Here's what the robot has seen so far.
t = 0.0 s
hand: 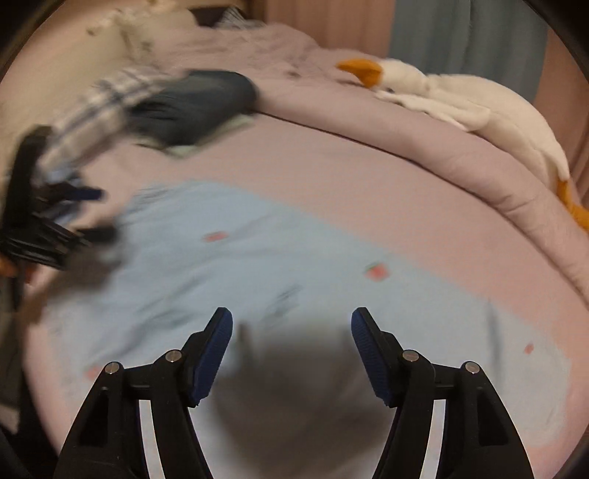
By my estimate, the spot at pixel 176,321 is 6.9 inches from the camera.
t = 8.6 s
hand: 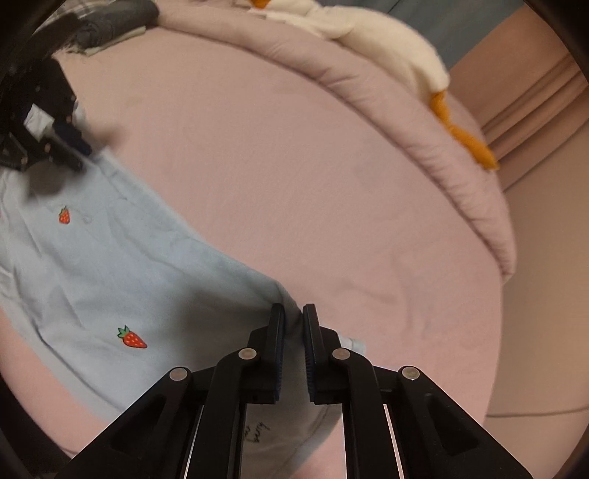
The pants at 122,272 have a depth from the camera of 5.6 inches.
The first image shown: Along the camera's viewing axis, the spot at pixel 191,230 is 10.1 inches out.
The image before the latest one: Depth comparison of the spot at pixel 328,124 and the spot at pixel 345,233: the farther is the spot at pixel 328,124.
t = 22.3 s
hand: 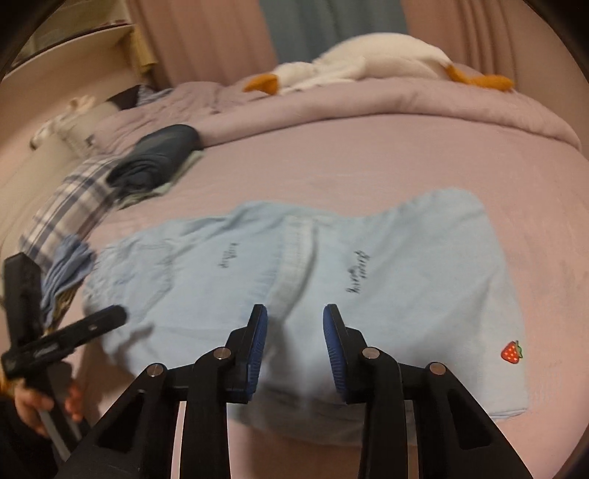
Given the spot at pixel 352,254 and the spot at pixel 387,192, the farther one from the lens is the spot at pixel 387,192.
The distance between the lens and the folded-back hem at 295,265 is 6.5 inches.
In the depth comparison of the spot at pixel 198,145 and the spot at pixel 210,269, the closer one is the spot at pixel 210,269.
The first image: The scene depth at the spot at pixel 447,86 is 15.9 inches.
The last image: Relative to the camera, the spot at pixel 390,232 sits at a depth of 6.2 inches.
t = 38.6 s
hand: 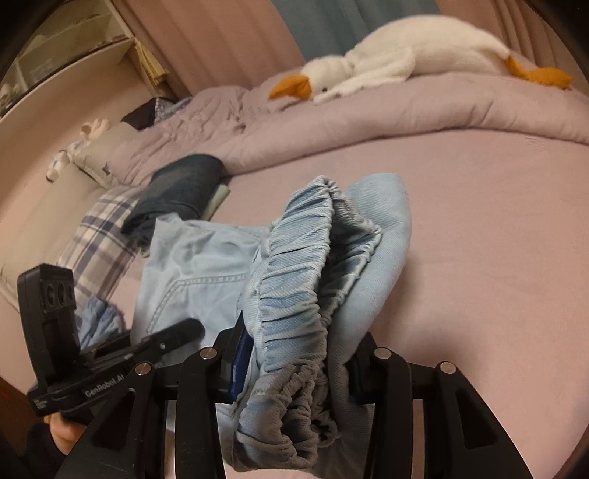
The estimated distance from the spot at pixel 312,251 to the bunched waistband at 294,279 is 0.5 inches.
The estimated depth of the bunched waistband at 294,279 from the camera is 3.1 inches.
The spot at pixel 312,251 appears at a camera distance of 3.1 inches.
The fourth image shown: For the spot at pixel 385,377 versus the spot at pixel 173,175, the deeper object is the spot at pixel 173,175.
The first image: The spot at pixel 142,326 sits 6.7 inches from the camera.
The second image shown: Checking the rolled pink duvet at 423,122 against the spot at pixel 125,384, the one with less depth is the spot at pixel 125,384.
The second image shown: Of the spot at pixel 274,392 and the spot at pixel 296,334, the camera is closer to the spot at pixel 274,392.
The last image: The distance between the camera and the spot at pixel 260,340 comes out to 3.0 inches.
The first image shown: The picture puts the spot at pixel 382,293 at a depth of 8.2 inches.
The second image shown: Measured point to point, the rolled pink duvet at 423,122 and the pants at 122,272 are 21.2 inches apart.
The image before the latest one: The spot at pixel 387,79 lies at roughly 16.4 inches from the camera.
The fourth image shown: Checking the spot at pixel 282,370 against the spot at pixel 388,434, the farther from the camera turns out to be the spot at pixel 282,370.
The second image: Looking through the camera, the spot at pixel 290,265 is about 7.9 inches away.
